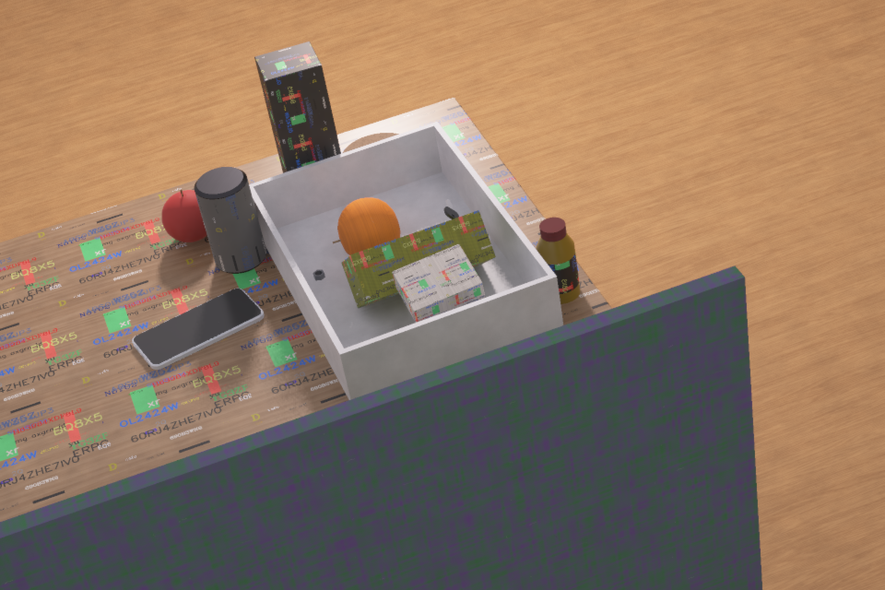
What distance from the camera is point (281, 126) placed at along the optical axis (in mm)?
2221

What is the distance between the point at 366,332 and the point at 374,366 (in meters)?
0.119

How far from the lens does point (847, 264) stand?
3.184m

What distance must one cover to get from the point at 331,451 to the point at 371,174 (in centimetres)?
76.2

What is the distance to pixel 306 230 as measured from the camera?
7.395 ft

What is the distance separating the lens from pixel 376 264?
203.8cm

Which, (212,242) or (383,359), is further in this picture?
(212,242)

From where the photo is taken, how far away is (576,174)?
3.533 m

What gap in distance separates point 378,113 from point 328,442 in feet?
7.609

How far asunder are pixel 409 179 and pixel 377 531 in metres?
0.753

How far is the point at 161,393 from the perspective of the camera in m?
2.046

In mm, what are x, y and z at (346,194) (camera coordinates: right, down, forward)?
(-124, -129, 2278)

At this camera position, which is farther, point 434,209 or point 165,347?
point 434,209

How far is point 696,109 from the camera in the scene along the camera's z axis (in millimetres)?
3654

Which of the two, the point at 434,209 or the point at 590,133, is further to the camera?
the point at 590,133

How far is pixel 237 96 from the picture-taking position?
397.4cm

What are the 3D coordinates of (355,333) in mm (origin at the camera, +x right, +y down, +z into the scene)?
(-102, 45, 2075)

